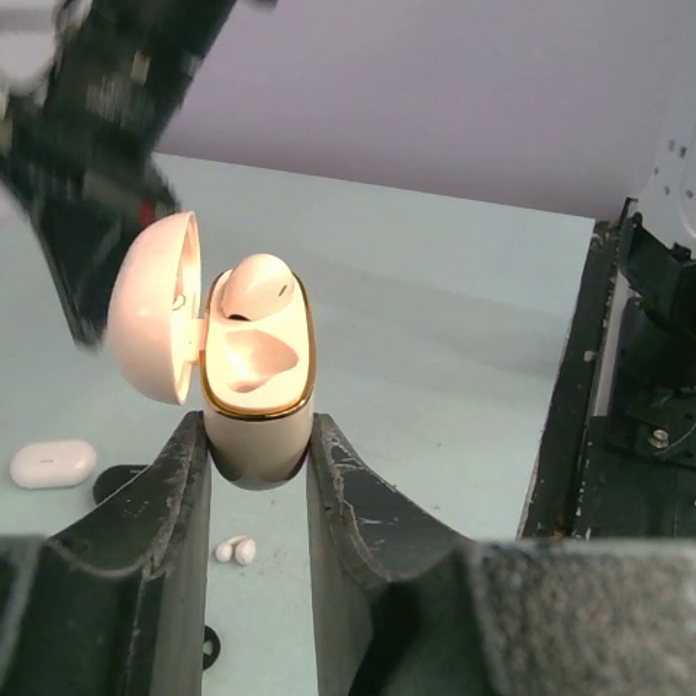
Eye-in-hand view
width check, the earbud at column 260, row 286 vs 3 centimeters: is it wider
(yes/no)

No.

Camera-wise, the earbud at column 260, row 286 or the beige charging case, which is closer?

The beige charging case.

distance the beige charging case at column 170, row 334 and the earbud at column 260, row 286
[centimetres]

3.0 centimeters.

